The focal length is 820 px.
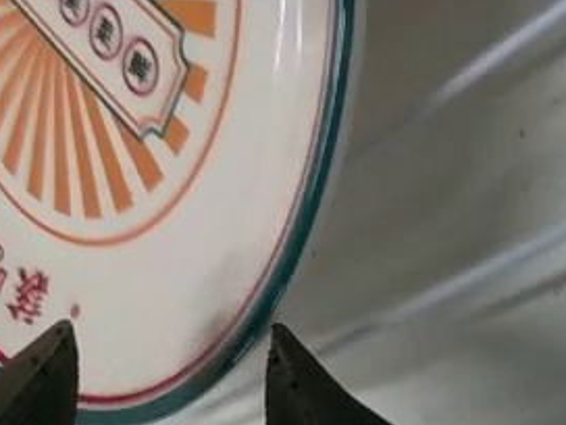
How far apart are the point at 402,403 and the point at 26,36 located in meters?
0.122

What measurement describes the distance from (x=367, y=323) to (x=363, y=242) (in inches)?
0.75

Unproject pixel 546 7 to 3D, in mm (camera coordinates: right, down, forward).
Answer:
(46, -36, 148)

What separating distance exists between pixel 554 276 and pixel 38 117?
118 mm

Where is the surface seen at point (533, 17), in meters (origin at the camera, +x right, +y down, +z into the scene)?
(0.044, -0.034, 0.150)

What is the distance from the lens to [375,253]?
18.5 centimetres

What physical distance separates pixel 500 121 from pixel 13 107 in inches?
4.39

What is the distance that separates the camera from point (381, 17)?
17.5cm

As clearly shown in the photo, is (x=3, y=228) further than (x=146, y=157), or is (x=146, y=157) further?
(x=3, y=228)

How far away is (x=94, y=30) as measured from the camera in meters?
0.175

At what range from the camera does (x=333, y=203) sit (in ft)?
0.629

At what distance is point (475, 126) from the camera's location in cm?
16.2

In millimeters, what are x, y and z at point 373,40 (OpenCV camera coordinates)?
(19, -36, 177)

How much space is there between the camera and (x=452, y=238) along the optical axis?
0.554 ft

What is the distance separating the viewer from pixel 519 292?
0.523ft

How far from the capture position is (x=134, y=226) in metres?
0.171

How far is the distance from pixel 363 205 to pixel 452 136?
0.093 ft

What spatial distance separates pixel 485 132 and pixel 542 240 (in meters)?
0.023

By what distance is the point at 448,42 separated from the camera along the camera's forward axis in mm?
164
